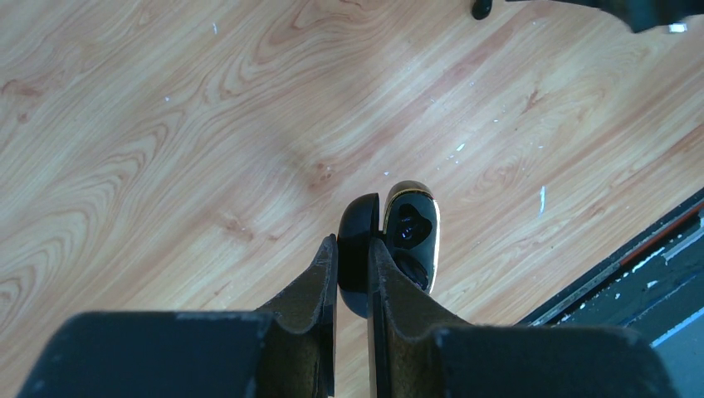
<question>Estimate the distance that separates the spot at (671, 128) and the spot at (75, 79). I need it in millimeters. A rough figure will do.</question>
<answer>It comes to 518 millimetres.</answer>
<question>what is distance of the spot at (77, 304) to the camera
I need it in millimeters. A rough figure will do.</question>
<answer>The depth is 315 millimetres.</answer>
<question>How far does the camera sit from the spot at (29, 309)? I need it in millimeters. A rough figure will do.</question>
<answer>310 millimetres or so.</answer>
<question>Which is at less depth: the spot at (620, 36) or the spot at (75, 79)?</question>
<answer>Should be the spot at (75, 79).</answer>
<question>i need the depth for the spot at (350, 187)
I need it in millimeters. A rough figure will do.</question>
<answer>Estimated at 317 millimetres.</answer>
